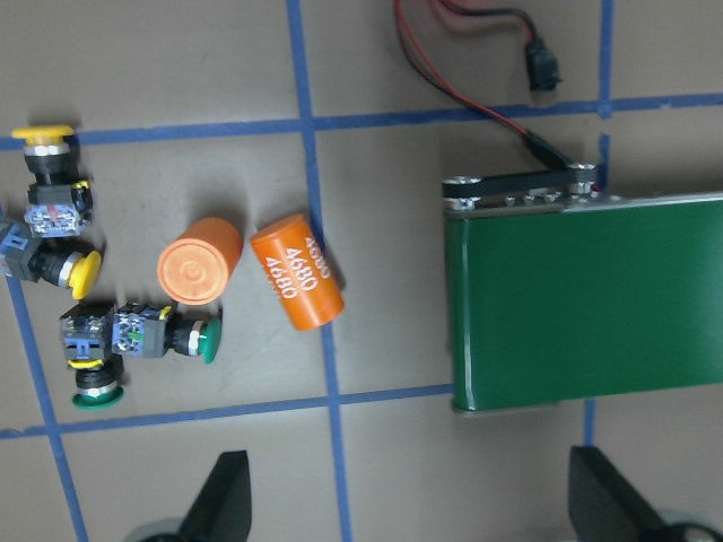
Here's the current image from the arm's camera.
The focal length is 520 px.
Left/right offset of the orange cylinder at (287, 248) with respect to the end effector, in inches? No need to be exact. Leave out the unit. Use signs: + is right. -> -3
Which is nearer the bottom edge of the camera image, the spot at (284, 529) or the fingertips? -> the spot at (284, 529)
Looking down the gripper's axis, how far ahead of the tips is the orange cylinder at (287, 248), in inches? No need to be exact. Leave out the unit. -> 9
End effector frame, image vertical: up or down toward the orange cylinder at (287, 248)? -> up
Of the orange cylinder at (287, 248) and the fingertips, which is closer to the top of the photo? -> the orange cylinder at (287, 248)
